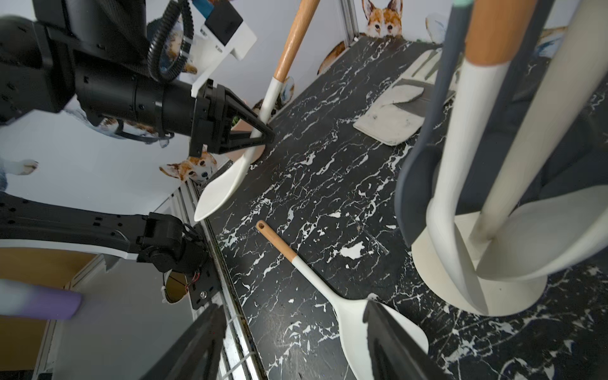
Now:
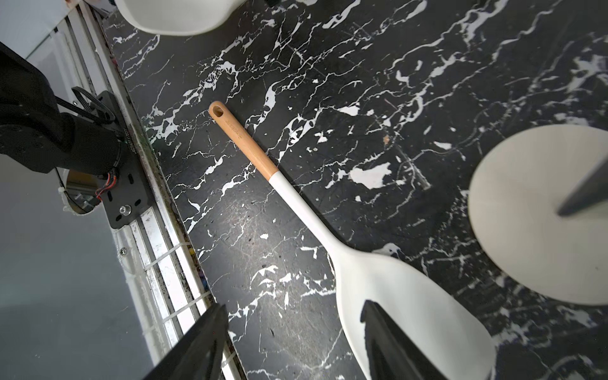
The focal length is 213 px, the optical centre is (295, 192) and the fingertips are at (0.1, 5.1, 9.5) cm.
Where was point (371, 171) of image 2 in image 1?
[352, 248]
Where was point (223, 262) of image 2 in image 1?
[265, 324]
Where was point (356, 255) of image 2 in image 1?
[350, 303]
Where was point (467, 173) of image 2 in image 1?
[409, 241]
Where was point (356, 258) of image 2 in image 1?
[350, 304]
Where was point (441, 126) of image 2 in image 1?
[388, 216]
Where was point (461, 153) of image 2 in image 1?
[402, 229]
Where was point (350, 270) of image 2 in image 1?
[347, 313]
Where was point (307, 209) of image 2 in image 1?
[317, 278]
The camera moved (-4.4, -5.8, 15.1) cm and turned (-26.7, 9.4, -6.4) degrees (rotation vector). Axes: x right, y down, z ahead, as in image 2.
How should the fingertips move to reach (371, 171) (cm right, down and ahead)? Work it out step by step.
Same point in image 1: (352, 248)
Lens distortion: small
With the camera's turn undone = (352, 248) rotated by (26.7, -9.4, 6.4) degrees = (314, 151)
Shift in x = 314 - 371 = -57 px
Pixels from centre = 314 - 295 = 19 px
Depth = (focal length * move right - pixels from centre * move ahead) / shift = (213 * (-4.4) - 19 * 15.1) / (-57) = (-937.2 - 286.9) / (-57) = -1224.1 / (-57) = 21.5 cm
Right of the camera = (x - centre x) * depth / focal length = (371 - 295) * 21.5 / 213 = 7.7 cm
Down from the camera = (y - centre y) * depth / focal length = (171 - 192) * 21.5 / 213 = -2.1 cm
From the fingertips = (right, down, depth) - fingertips = (7.7, -2.1, 21.5) - (0.1, 5.1, 9.5) = (7.6, -7.2, 12.0) cm
Would the fingertips close on that exact spot? no
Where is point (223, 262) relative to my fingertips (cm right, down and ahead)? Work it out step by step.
Same point in image 1: (265, 324)
Lens distortion: small, but non-square pixels can throw off triangulation
Estimated depth ~ 24.7 cm
Right of the camera ~ -8.3 cm
Down from the camera ~ 7.6 cm
From the fingertips = (right, down, depth) - fingertips = (-8.3, 7.6, 24.7) - (0.1, 5.1, 9.5) = (-8.4, 2.5, 15.2) cm
Would the fingertips close on that exact spot? no
